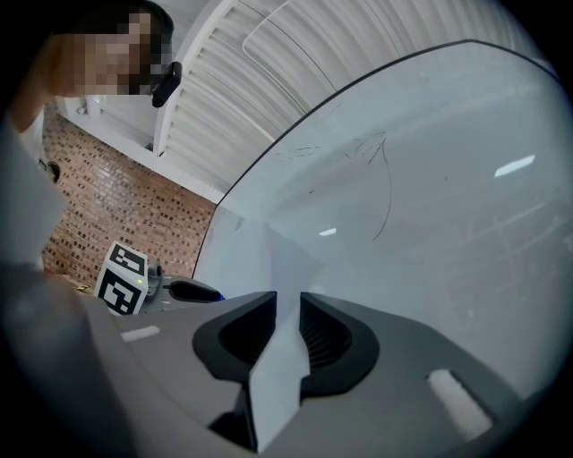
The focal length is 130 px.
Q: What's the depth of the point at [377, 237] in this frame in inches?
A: 3.4 inches
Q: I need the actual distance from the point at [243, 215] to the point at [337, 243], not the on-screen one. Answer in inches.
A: 9.2 inches
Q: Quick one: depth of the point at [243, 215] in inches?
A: 11.4 inches
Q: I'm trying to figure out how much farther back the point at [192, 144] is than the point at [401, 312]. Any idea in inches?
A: 50.8 inches
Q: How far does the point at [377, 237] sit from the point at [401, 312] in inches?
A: 2.0 inches
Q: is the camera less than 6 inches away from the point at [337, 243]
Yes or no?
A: yes
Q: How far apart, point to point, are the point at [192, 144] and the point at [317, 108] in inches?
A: 73.3 inches
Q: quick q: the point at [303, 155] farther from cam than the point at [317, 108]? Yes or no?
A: no
